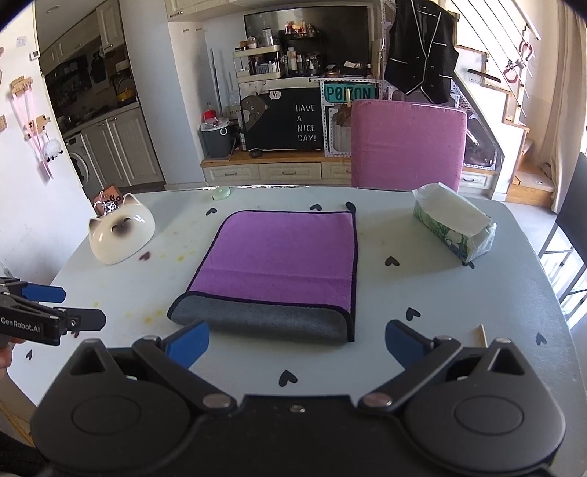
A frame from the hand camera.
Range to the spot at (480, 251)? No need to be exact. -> 18 inches
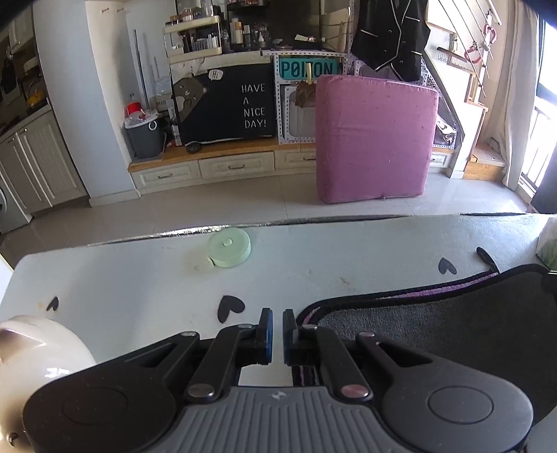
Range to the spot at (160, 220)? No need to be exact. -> 58 inches
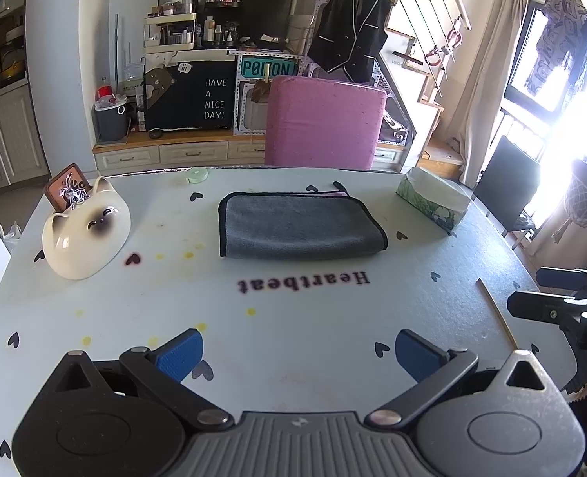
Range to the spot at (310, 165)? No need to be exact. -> 73 inches
